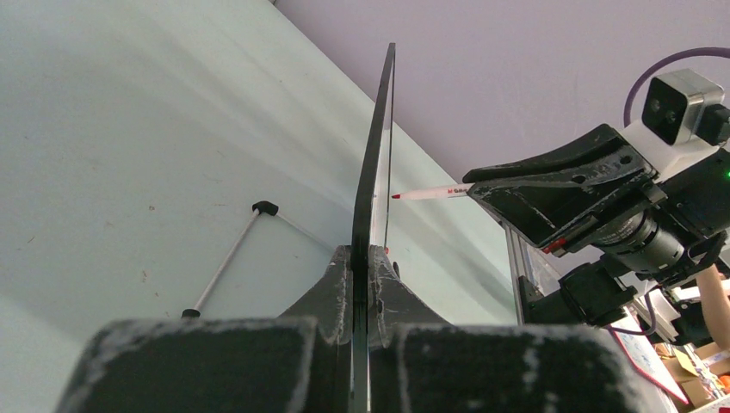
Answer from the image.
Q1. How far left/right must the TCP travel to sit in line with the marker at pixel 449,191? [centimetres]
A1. right: 7

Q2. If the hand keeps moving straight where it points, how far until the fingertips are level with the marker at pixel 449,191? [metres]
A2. 0.12

